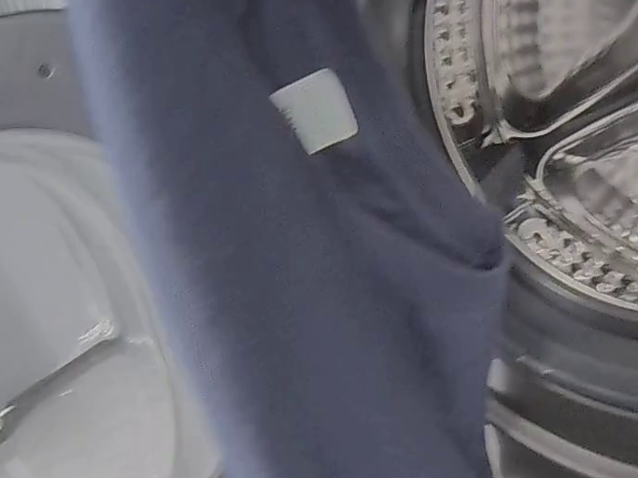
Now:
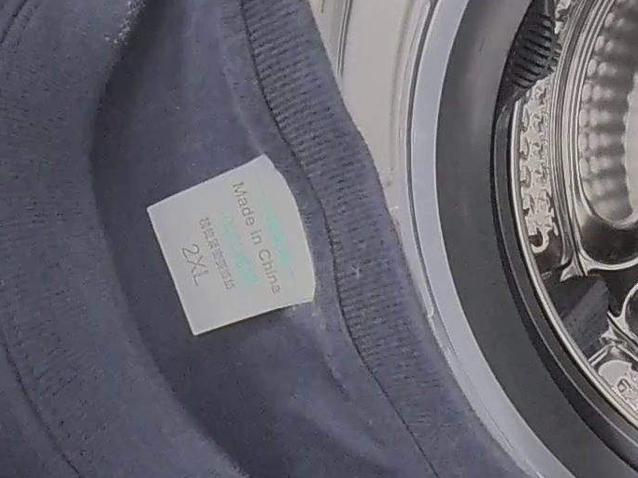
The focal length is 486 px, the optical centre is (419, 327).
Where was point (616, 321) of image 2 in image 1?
[533, 183]
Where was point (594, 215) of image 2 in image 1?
[513, 88]
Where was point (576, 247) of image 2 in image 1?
[497, 118]
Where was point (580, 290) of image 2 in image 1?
[495, 157]
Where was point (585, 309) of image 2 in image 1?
[500, 173]
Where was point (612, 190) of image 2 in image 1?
[531, 66]
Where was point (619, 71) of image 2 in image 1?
out of view
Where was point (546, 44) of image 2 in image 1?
out of view
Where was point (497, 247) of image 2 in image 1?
[418, 118]
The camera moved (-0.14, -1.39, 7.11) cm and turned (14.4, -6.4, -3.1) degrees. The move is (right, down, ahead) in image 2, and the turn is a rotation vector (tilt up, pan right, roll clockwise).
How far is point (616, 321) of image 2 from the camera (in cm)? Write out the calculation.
Same point in image 1: (533, 183)
Lens distortion: too large to triangulate
Depth ≈ 49.1 cm
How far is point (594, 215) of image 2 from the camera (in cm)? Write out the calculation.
Same point in image 1: (513, 88)
Lens distortion: too large to triangulate
Depth ≈ 48.1 cm
